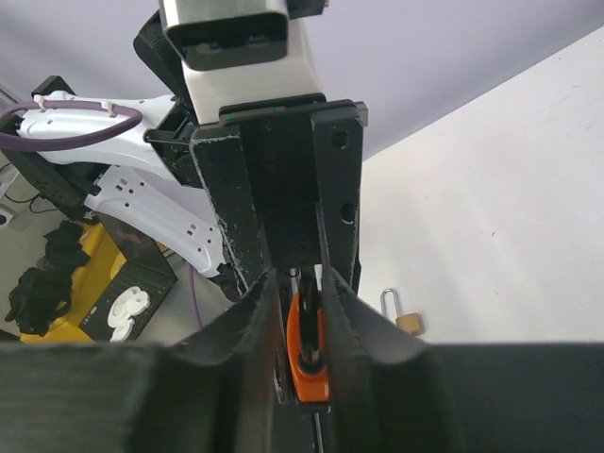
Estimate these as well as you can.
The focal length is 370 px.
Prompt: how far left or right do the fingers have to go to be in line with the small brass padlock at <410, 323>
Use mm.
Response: right by 138 mm

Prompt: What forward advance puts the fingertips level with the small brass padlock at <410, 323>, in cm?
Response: 12.6 cm

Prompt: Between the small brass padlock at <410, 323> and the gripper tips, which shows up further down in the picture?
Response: the small brass padlock at <410, 323>

